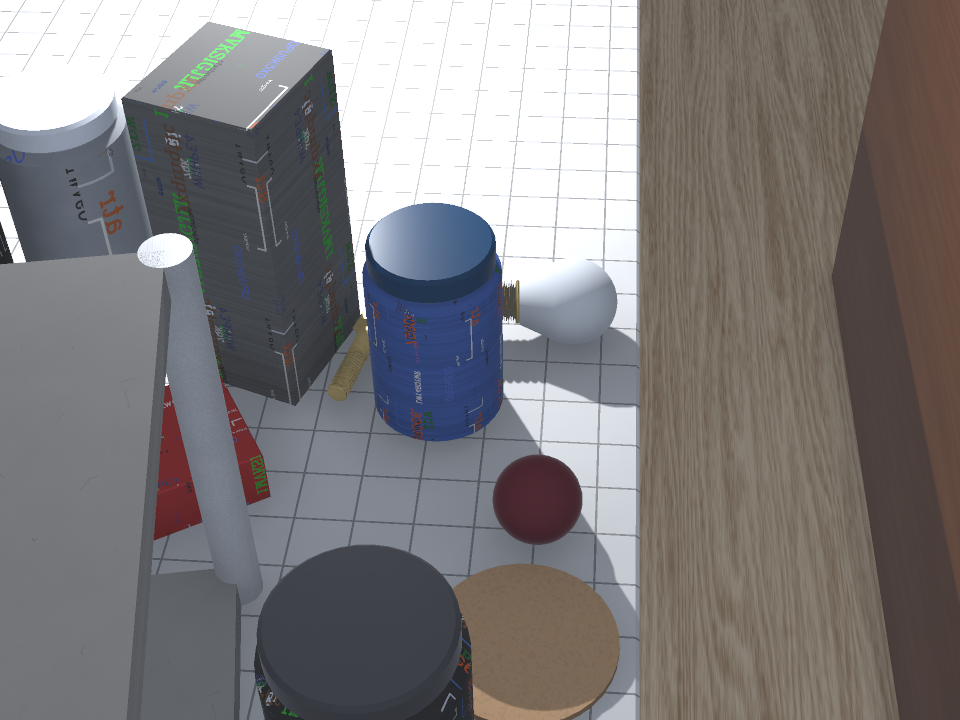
<question>Tell me if the coaster at x=536, y=643 is beyond 40 centimetres from the camera.</question>
<answer>Yes</answer>
<question>Estimate how far from the lens the bolt at x=351, y=362 is. Give it in centimeters.</question>
<answer>77.9 centimetres</answer>
<question>For this image, determine the depth of the surface at x=349, y=506. Give it in centimeters.</question>
<answer>72.2 centimetres</answer>
